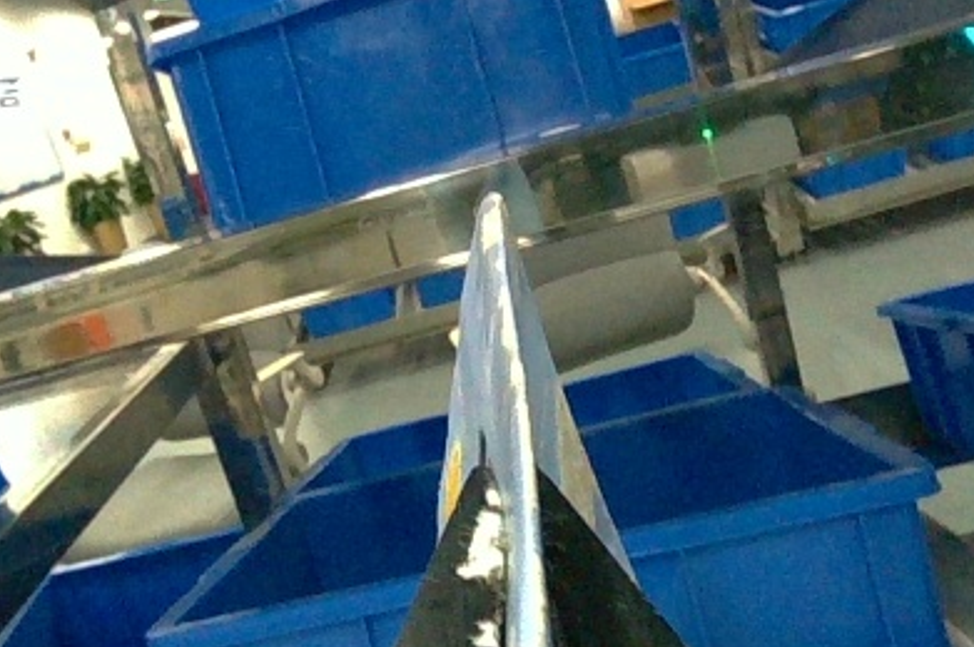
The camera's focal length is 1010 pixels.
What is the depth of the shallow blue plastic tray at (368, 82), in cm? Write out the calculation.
Actual size ≈ 33.0 cm
Edges: (192, 134), (605, 13)
Size in the image = √((605 - 192)² + (134 - 13)²) = 430 px
Depth = focal length × actual size / size in the image = 1010 × 33.0 / 430 = 77.5 cm
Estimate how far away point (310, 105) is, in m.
0.774
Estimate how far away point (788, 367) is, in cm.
116.5
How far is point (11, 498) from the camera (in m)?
0.879
